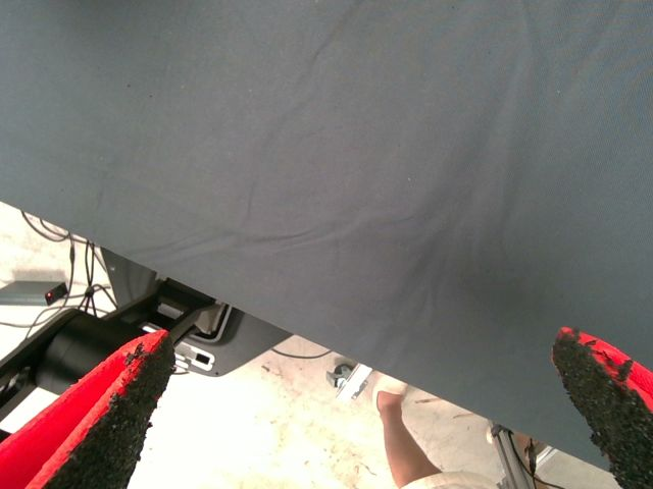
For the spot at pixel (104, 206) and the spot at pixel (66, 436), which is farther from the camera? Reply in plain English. Of the spot at pixel (104, 206) and the spot at pixel (66, 436), the camera is farther from the spot at pixel (104, 206).
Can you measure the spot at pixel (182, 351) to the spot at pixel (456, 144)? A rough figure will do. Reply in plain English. distance from the spot at pixel (182, 351) to the spot at pixel (456, 144) is roughly 40 inches
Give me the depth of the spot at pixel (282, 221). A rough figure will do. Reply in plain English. The camera sees the spot at pixel (282, 221) at a depth of 13 inches.
